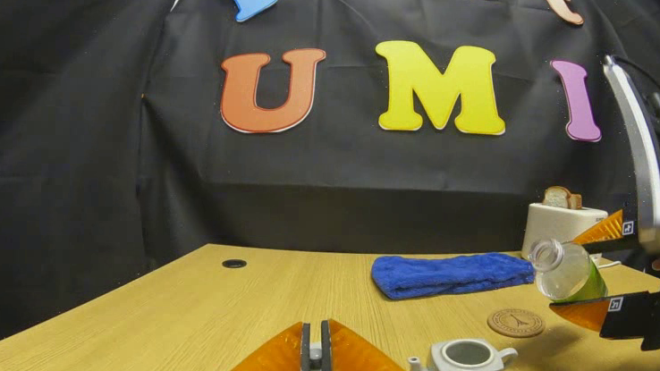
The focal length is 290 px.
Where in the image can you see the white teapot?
[463,360]

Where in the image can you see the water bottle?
(565, 271)

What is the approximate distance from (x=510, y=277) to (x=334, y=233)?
42.4cm

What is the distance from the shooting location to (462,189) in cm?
65.0

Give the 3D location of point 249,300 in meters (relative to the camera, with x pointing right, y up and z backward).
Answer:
(-0.117, -0.193, -0.378)

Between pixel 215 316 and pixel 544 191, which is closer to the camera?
pixel 215 316

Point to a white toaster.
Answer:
(559, 222)

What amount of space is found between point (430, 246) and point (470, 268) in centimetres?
22.2

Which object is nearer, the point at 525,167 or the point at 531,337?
the point at 531,337

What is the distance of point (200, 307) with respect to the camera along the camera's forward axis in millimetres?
335

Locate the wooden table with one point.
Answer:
(170, 324)

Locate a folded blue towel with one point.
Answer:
(447, 274)

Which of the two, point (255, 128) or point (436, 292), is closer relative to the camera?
point (436, 292)

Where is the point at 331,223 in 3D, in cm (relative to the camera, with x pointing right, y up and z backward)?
(0.4, -10.4, -69.1)

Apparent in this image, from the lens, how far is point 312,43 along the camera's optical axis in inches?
29.24

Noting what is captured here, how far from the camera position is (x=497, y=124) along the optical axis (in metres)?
0.642

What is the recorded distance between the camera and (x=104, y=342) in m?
0.190

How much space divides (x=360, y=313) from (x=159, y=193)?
27.65 inches

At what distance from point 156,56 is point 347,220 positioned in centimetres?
86.4

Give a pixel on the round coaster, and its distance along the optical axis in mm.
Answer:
(516, 322), 280 mm

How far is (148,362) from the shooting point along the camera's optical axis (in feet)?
0.600

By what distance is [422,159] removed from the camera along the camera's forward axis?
668 mm

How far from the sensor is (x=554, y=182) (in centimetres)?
60.9
